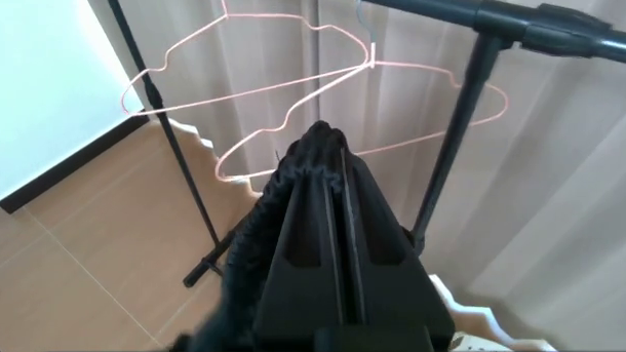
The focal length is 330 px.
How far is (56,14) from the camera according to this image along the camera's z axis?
4.762 ft

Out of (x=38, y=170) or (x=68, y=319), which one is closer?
(x=68, y=319)

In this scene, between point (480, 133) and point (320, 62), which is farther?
point (320, 62)

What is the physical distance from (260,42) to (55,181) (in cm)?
150.7

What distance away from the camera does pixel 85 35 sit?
157.5 centimetres

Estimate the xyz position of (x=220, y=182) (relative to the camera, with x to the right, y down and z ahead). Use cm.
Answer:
(-48.9, 3.2, 175.7)

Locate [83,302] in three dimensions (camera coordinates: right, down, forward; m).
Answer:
(-0.948, 0.522, 1.349)

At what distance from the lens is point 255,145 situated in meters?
1.417

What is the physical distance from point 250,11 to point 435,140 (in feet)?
2.070

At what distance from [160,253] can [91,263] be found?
306 millimetres

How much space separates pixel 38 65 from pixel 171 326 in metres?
1.318

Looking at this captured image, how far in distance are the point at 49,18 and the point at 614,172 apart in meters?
2.047

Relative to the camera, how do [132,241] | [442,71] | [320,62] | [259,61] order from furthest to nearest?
[132,241]
[259,61]
[320,62]
[442,71]

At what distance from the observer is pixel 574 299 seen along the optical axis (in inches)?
36.70

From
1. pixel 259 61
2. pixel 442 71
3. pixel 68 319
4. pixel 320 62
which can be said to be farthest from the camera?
pixel 68 319

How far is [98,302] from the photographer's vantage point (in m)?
1.350

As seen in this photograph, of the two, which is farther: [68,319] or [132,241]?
[132,241]

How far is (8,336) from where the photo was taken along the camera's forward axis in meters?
1.258

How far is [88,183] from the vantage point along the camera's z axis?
1767mm

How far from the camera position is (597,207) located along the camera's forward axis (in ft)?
2.422

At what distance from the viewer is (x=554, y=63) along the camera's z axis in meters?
0.619

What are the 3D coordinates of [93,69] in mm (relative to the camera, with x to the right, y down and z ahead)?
(-1117, -545, 1670)

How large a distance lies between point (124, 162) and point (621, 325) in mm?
2176
